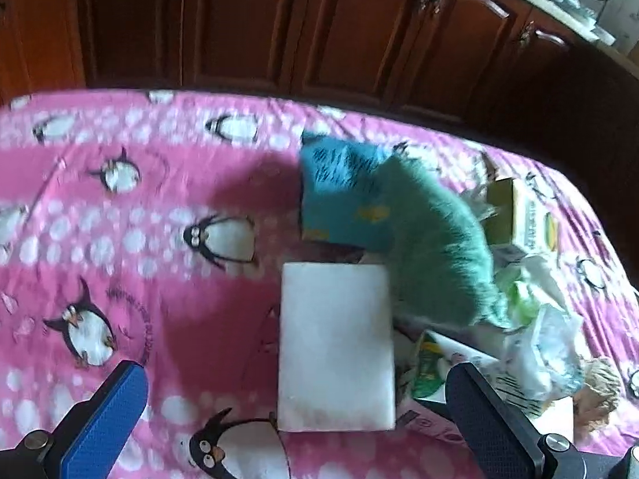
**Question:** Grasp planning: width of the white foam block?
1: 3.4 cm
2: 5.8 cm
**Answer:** 2: 5.8 cm

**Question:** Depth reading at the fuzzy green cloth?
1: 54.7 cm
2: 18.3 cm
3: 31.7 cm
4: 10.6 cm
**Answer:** 2: 18.3 cm

